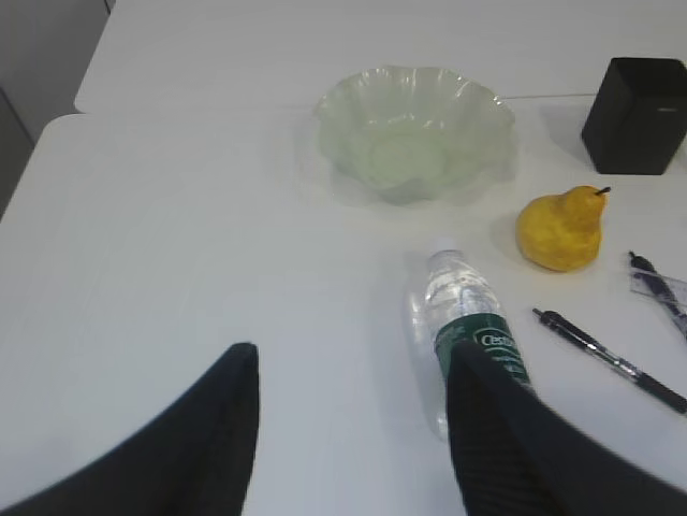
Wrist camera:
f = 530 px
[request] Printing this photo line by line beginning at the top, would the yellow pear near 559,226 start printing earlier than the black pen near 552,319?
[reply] yes
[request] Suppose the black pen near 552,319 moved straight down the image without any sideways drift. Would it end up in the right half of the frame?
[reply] yes
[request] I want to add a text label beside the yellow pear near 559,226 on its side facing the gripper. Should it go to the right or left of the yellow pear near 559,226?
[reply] left
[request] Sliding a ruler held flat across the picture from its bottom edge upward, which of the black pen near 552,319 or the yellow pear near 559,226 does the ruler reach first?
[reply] the black pen
